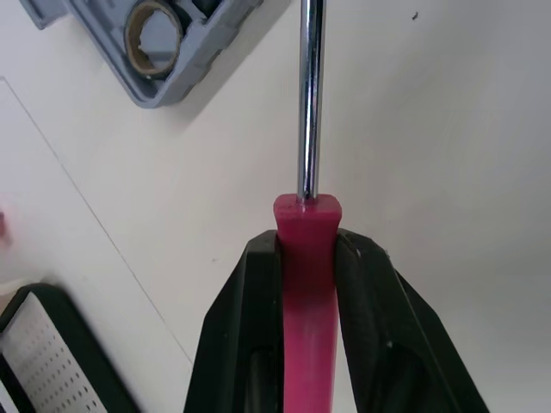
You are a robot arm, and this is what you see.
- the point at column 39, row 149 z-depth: 27 centimetres
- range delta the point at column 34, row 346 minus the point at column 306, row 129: 23 centimetres
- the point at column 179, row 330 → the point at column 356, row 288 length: 20 centimetres
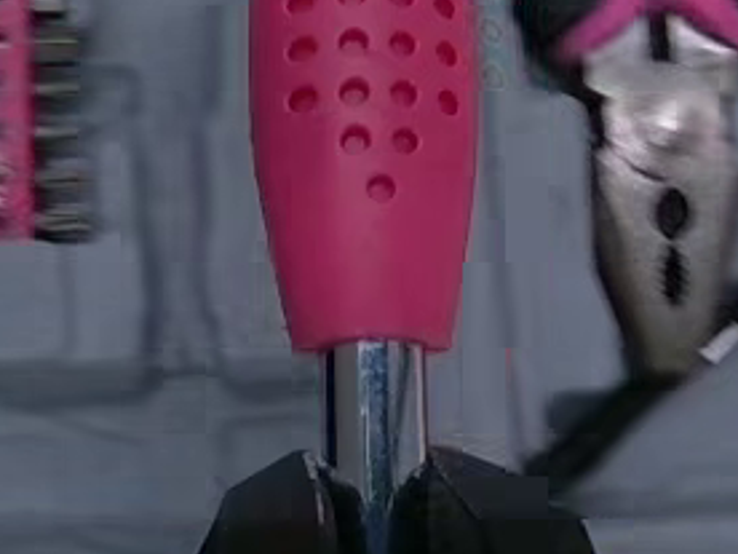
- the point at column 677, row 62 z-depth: 19 centimetres
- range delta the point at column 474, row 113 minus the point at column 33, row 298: -6 centimetres
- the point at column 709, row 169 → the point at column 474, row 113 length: 9 centimetres
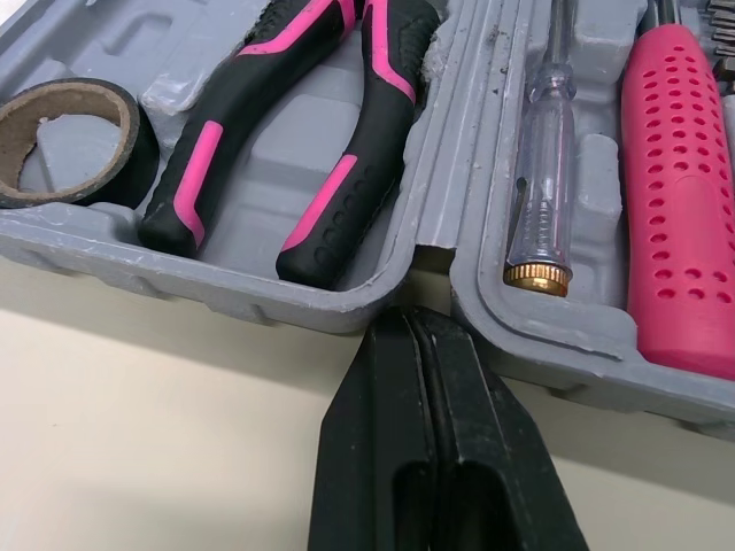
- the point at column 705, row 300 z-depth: 8 centimetres
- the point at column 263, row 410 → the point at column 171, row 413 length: 2 centimetres
